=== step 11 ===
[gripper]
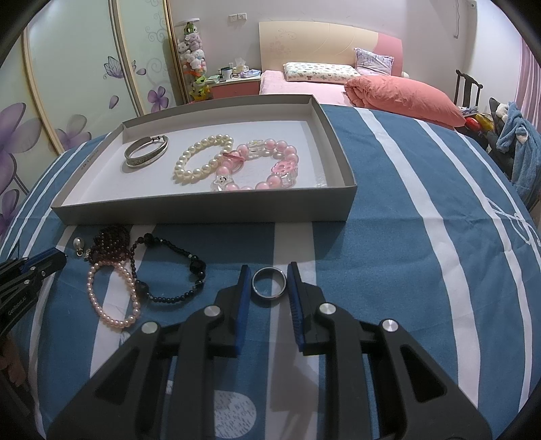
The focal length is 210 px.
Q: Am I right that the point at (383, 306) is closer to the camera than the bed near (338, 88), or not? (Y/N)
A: Y.
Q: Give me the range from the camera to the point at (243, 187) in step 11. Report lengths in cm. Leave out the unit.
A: 17.2
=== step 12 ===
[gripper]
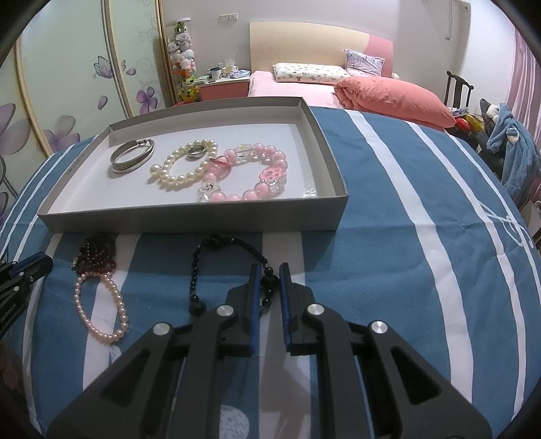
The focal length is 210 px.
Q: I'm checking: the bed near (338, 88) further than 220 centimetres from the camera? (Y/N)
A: N.
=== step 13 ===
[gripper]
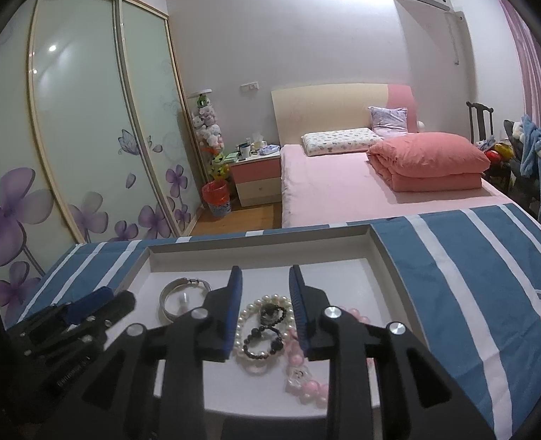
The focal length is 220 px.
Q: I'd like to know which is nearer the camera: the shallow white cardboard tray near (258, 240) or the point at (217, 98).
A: shallow white cardboard tray near (258, 240)
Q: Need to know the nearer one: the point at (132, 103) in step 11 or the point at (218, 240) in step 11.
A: point at (218, 240) in step 11
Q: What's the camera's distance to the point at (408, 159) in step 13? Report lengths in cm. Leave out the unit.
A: 87.3
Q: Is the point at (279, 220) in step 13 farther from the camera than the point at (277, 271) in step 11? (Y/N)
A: Y.
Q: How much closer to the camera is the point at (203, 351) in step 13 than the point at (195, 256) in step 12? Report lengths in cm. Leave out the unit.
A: 7.3
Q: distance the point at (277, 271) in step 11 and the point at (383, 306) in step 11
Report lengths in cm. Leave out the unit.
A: 7.3
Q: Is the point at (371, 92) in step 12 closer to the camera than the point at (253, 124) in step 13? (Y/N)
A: Y.
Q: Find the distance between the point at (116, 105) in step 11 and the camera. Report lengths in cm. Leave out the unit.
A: 95.0
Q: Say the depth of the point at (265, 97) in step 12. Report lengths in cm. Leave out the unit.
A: 25.5
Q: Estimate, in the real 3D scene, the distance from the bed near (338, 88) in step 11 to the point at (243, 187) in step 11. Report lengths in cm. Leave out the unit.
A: 155.6
